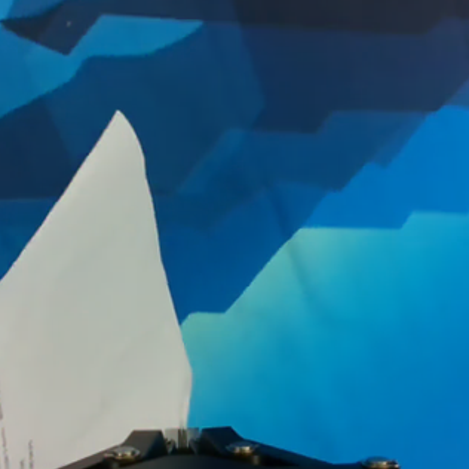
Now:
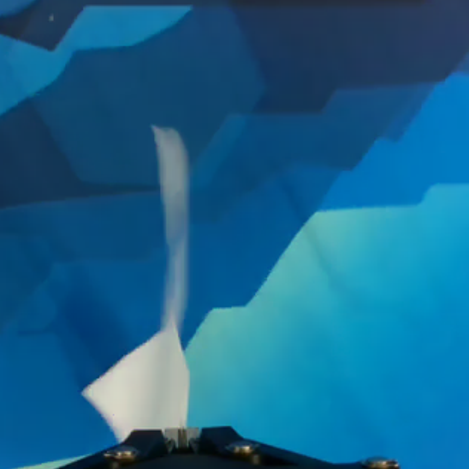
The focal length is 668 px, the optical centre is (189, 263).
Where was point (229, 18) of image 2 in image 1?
[236, 38]
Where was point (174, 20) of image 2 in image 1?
[185, 33]
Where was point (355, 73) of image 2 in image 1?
[351, 100]
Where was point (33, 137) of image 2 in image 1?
[39, 135]
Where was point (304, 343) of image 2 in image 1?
[279, 350]
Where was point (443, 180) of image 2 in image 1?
[424, 208]
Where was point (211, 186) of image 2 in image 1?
[204, 195]
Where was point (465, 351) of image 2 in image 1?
[429, 369]
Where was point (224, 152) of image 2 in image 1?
[220, 164]
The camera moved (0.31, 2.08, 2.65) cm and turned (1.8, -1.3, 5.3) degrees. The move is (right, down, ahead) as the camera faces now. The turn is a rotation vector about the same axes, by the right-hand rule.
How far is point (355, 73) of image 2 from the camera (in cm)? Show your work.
Match in image 1: (351, 100)
Lens distortion: small
Without the rotation = (351, 100) rotated by (-1.8, 1.3, -5.3) degrees = (351, 106)
Disparity in y = 106 - 73 = 33 px
Pixels from centre = 106 - 263 = -157 px
Depth = (focal length · move down - pixels from centre · move ahead) / disparity = (668 · 2.08 - (-157) · 2.65) / 33 = (1389.44 - (-416.05)) / 33 = 1805.49 / 33 = 54.7 cm
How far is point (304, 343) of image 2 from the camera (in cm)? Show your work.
Match in image 1: (279, 350)
Lens distortion: small
Without the rotation = (279, 350) rotated by (-1.8, 1.3, -5.3) degrees = (304, 362)
Disparity in y = 362 - 343 = 19 px
Pixels from centre = 362 - 263 = 99 px
Depth = (focal length · move down - pixels from centre · move ahead) / disparity = (668 · 2.08 - 99 · 2.65) / 19 = (1389.44 - 262.35) / 19 = 1127.09 / 19 = 59.3 cm
